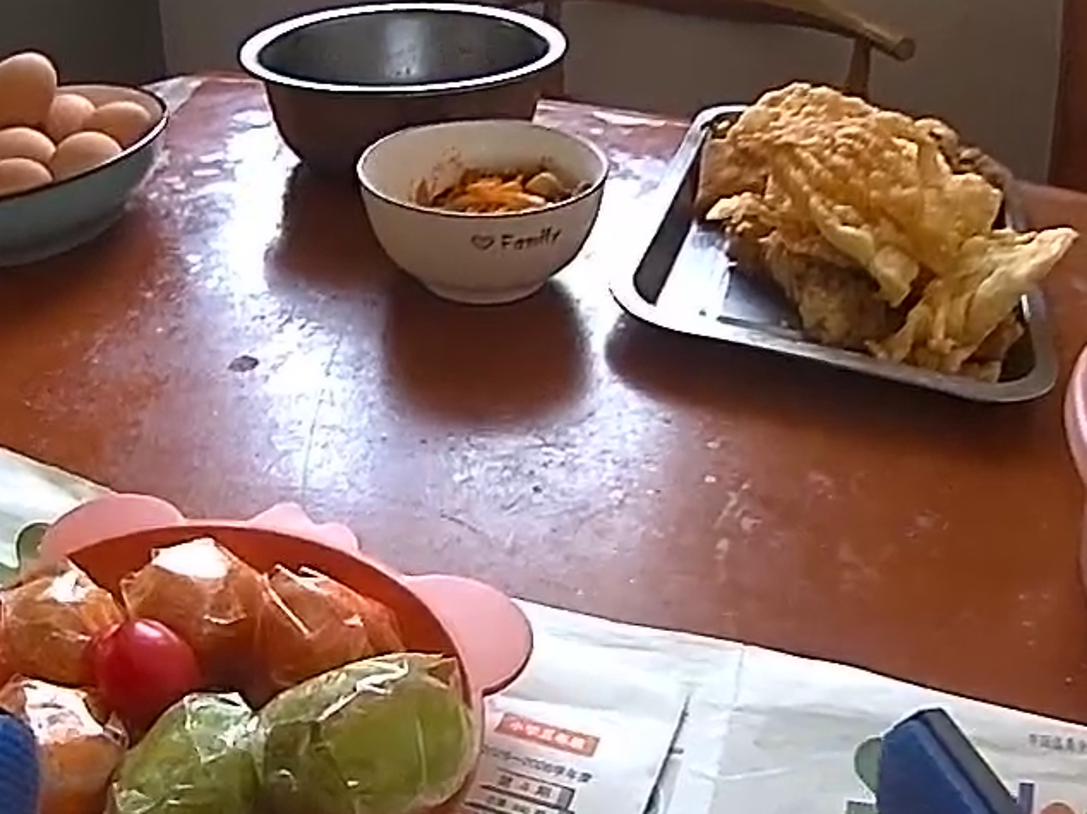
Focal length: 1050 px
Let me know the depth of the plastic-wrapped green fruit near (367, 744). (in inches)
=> 9.0 in
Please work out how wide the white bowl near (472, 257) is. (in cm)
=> 10.2 cm
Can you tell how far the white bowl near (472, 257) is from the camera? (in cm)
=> 45.1 cm
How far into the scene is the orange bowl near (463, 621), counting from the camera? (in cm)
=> 29.7 cm
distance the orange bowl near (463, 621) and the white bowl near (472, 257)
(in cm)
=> 20.2 cm
